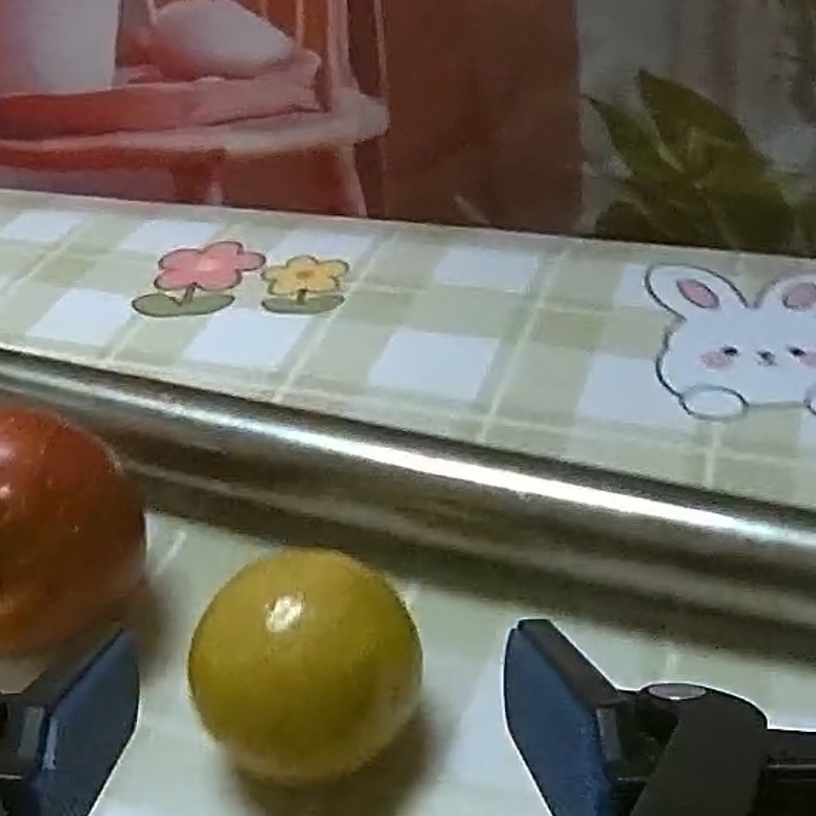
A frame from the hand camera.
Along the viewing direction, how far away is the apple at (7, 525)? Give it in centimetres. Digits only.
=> 23.5
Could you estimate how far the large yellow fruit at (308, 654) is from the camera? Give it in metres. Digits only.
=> 0.205
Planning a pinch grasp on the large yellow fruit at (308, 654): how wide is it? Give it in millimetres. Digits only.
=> 48
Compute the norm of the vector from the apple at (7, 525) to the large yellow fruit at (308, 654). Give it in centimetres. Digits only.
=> 7.8
